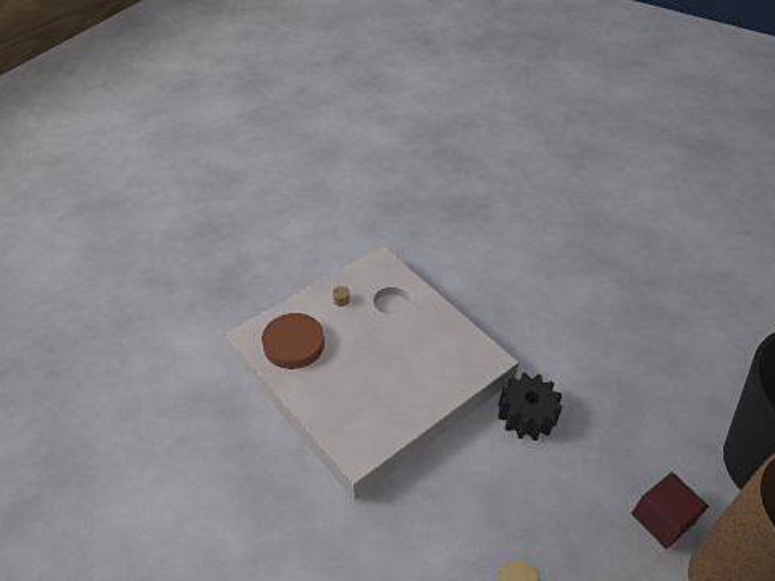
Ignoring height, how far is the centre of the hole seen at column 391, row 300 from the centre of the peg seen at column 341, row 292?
1.3 inches
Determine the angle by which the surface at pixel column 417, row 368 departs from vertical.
90 degrees
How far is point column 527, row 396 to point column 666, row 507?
3.7 inches
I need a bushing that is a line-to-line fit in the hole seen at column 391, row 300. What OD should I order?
0.9 inches
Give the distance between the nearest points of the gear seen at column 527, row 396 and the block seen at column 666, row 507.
2.4 inches
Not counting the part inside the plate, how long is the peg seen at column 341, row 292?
0.3 inches
